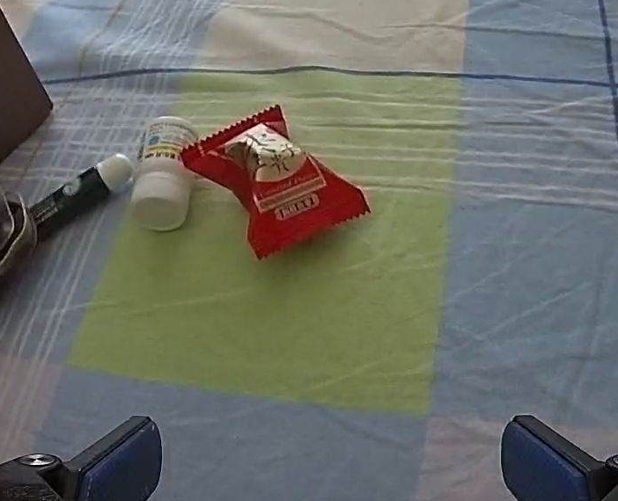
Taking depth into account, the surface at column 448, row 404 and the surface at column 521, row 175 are 10.9cm apart.
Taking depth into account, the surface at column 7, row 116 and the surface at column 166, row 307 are 15.9cm apart.
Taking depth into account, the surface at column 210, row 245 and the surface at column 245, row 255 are 1.7cm apart.
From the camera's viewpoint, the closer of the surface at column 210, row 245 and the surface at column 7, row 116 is the surface at column 210, row 245.
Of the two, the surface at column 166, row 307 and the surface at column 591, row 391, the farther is the surface at column 166, row 307.
